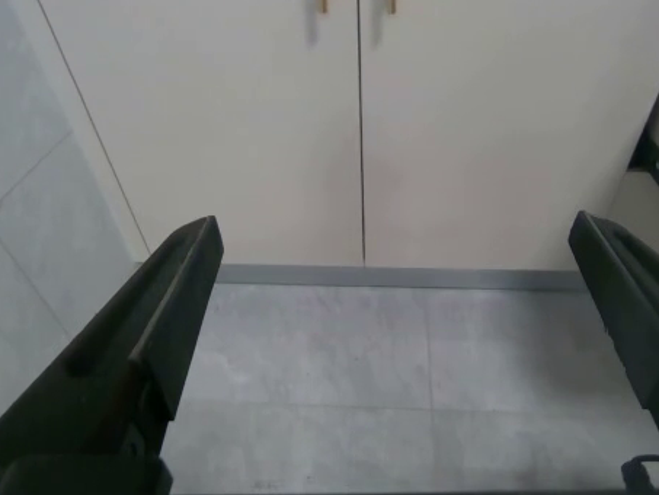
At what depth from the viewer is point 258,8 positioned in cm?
61.7

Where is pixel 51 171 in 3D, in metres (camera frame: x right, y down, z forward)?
(-0.403, -0.111, 0.721)

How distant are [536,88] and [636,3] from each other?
0.150 meters

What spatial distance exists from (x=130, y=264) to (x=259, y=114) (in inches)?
16.43

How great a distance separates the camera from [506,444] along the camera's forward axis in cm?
77.4

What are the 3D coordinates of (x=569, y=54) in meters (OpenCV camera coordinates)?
(0.322, -0.259, 0.617)

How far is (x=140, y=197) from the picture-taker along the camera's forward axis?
84.8 centimetres

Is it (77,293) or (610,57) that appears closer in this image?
(610,57)

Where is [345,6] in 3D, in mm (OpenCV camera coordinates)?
(21, -306, 606)

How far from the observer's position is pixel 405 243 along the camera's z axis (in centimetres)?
88.9

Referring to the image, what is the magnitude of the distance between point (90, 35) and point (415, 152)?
48.2 centimetres

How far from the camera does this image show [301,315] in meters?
1.000

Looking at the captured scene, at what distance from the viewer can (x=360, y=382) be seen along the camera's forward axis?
2.882ft

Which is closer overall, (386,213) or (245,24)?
(245,24)

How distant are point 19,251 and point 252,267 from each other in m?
0.445

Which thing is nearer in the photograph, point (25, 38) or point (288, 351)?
point (25, 38)

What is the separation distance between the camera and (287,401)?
0.860m

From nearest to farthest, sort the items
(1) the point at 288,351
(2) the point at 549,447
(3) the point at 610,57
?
1. (3) the point at 610,57
2. (2) the point at 549,447
3. (1) the point at 288,351

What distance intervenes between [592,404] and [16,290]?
3.024ft

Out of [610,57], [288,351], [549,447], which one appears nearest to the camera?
[610,57]

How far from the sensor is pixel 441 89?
2.200ft

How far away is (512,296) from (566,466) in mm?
359

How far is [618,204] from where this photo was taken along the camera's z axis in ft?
2.561
